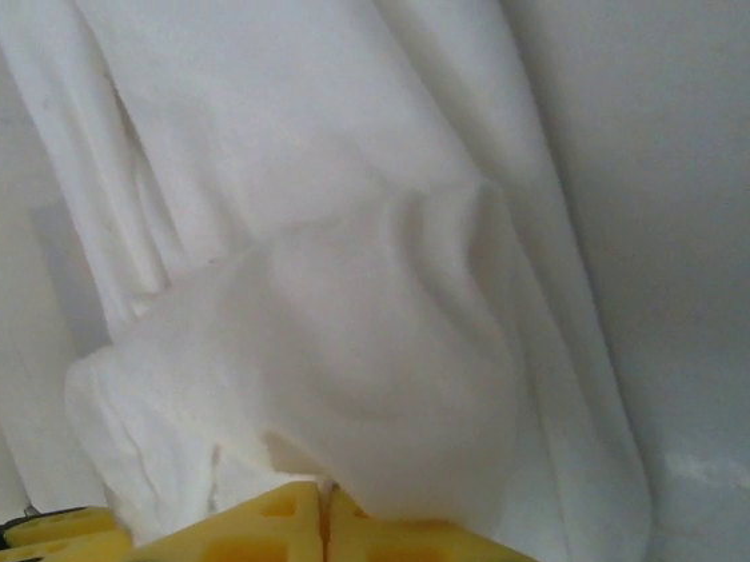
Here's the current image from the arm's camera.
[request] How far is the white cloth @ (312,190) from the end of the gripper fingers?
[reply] 75 mm
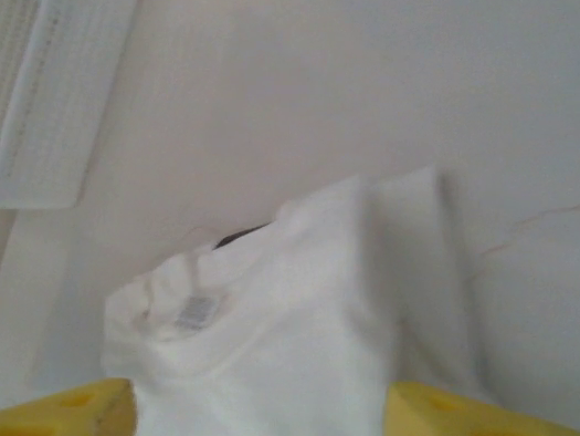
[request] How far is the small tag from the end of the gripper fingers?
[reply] 165 mm
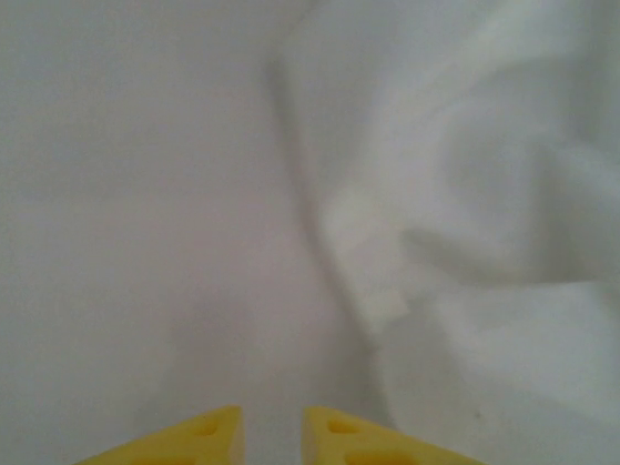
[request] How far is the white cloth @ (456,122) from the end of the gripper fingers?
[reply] 147 mm
